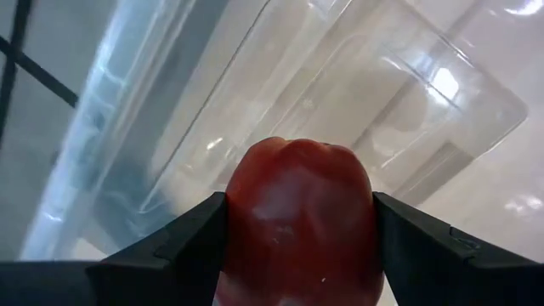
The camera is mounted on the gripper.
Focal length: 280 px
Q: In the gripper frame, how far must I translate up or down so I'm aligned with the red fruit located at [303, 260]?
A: 0.006 meters down
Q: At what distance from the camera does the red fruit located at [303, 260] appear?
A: 0.087 meters
